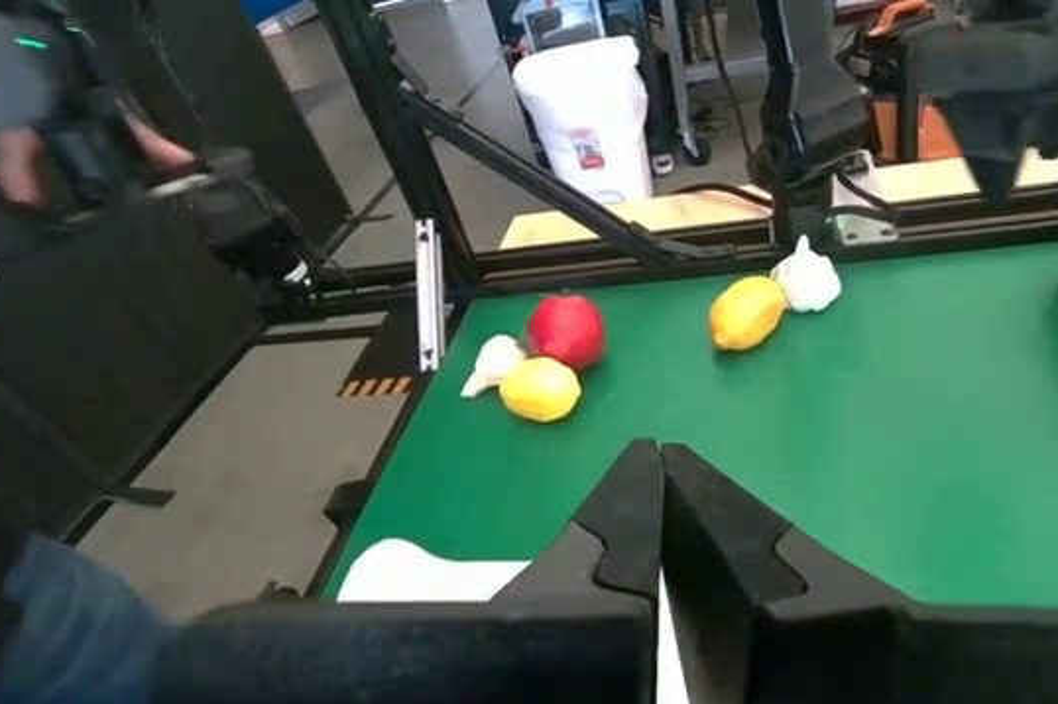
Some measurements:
- If this image were projected onto a see-through screen, is the lemon at pixel (748, 307) on the right or left for viewers on the projector's side?
- right
- If the column index for the lemon at pixel (748, 307) were accidentally copied from the garlic bulb at pixel (498, 356), would it be too small or too large, with columns numbered left to right?
- too small
